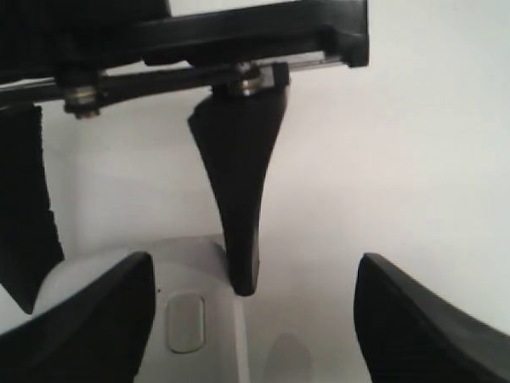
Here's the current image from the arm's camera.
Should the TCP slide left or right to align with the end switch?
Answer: The answer is left.
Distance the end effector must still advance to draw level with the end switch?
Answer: Approx. 1.2 centimetres.
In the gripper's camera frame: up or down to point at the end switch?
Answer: Go down.
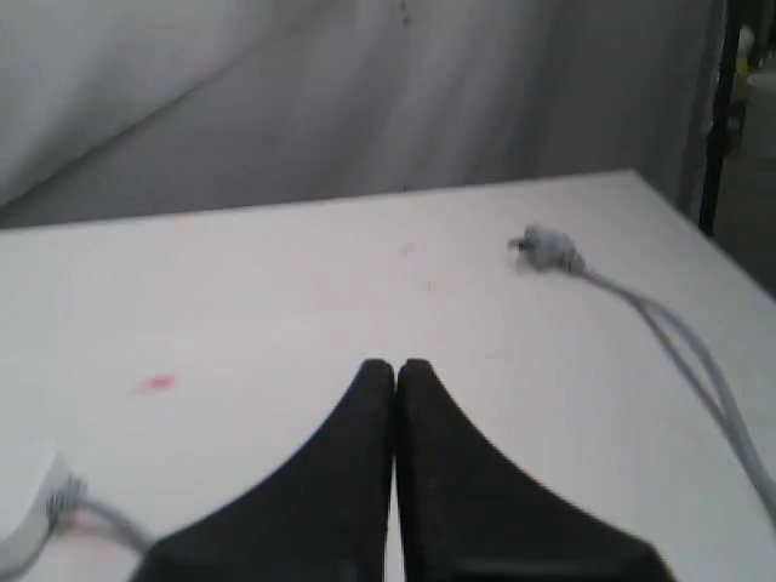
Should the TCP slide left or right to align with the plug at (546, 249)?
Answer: The answer is right.
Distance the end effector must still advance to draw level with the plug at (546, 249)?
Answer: Approx. 39.1 centimetres.
